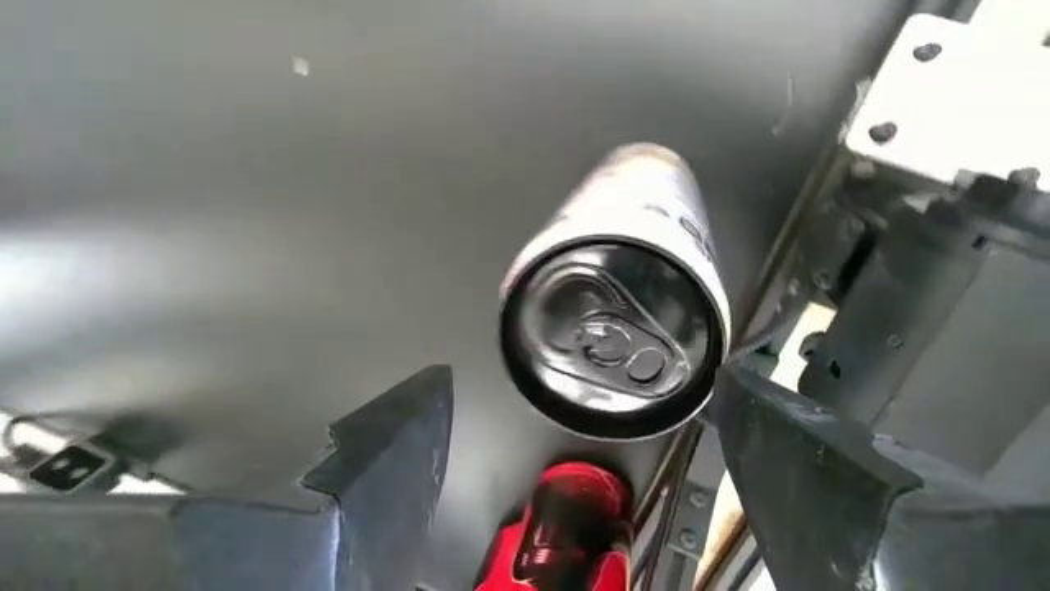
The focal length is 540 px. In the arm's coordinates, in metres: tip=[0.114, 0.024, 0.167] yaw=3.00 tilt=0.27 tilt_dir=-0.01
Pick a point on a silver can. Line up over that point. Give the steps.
Silver can: at (614, 304)
Going straight down, the gripper lands at: (607, 321)
Gap right in the picture: about 0.002 m
Gap up in the picture: about 0.004 m
Picture right, in the arm's axes = (cos(yaw), sin(yaw)) = (cos(3.00), sin(3.00)) = (-0.990, 0.141)
Picture up, in the arm's axes = (-sin(yaw), cos(yaw)) = (-0.141, -0.990)
Move = gap right * picture right + gap up * picture up = 0.002 * (-0.990, 0.141) + 0.004 * (-0.141, -0.990) = (-0.003, -0.004) m
Target = tip + move = (0.114, 0.024) + (-0.003, -0.004) = (0.111, 0.020) m
Distance to move = sqrt((-0.003)^2 + (-0.004)^2) = 0.005 m
Lined up already (within 0.02 m)? 0.005 < 0.02, so yes
